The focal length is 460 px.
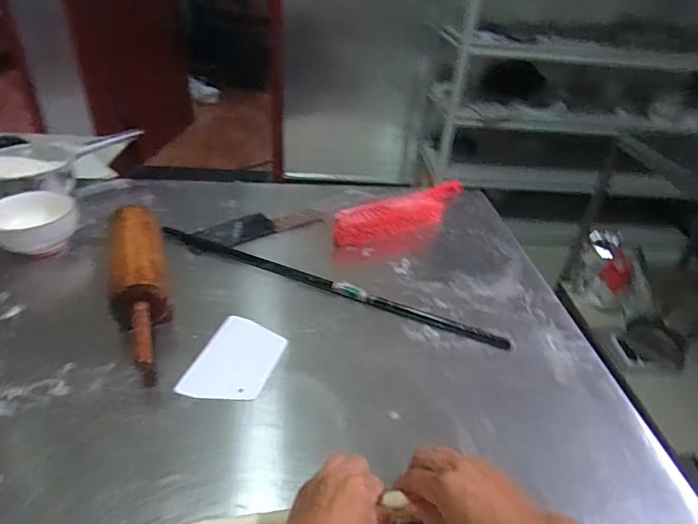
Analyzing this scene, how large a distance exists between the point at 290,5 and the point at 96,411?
2384 millimetres

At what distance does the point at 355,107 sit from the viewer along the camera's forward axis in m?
2.75

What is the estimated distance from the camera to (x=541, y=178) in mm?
2319

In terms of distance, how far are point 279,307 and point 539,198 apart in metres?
2.00

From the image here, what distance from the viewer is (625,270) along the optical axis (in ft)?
5.99

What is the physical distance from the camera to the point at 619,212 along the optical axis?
75.36 inches

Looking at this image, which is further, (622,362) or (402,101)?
(402,101)

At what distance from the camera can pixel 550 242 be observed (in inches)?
83.51

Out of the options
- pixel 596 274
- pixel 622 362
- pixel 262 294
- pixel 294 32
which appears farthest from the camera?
pixel 294 32

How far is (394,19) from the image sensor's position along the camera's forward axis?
2.46 metres

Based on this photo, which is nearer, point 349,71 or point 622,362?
point 622,362

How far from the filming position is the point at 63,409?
56.5cm

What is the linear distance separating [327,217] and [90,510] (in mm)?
656

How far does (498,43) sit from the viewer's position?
2090mm

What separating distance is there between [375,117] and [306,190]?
1864 millimetres

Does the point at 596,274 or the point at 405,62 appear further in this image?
the point at 405,62

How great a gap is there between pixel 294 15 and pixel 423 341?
226.5cm

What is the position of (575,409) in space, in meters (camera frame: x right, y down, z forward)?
(0.295, 0.192, 0.603)

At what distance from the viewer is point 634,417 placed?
595 millimetres

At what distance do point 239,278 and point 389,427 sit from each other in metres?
0.37

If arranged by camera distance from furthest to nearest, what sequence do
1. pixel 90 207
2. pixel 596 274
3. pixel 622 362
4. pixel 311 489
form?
pixel 596 274
pixel 622 362
pixel 90 207
pixel 311 489

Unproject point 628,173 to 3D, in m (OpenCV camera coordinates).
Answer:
(1.104, -0.348, 1.823)

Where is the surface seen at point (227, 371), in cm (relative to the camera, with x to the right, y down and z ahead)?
(-16.5, 14.8, 62.5)
